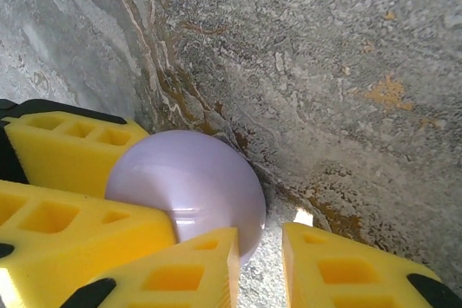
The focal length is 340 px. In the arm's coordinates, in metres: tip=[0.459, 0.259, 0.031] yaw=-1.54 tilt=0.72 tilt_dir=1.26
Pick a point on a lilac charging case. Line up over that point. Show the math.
Lilac charging case: at (186, 180)
Going straight down, the gripper lands at: (266, 235)
Error right in the picture: about -0.015 m
Error up in the picture: about 0.016 m
Picture right, in the arm's axes = (cos(yaw), sin(yaw)) = (cos(-1.54), sin(-1.54)) = (0.031, -1.000)
Picture up, in the arm's axes = (-sin(yaw), cos(yaw)) = (1.000, 0.031)
Move = error right * picture right + error up * picture up = -0.015 * (0.031, -1.000) + 0.016 * (1.000, 0.031) = (0.016, 0.015) m
New position = tip + move = (0.459, 0.259) + (0.016, 0.015) = (0.475, 0.274) m
Length of the move = sqrt(0.016^2 + 0.015^2) = 0.022 m
Lined up before the move (within 0.02 m)? 0.022 >= 0.02, so no
